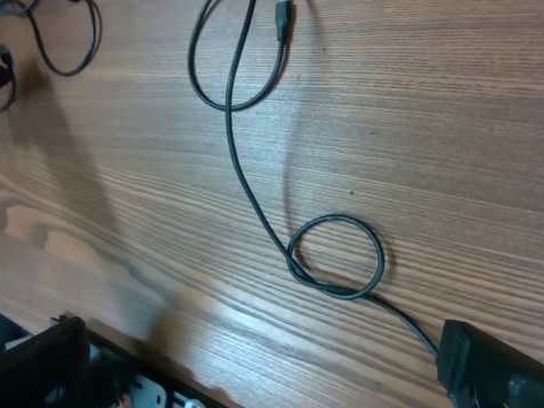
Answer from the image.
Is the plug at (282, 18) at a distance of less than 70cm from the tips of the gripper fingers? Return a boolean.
true
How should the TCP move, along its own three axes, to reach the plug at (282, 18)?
right 1.0cm, up 8.7cm, forward 33.5cm
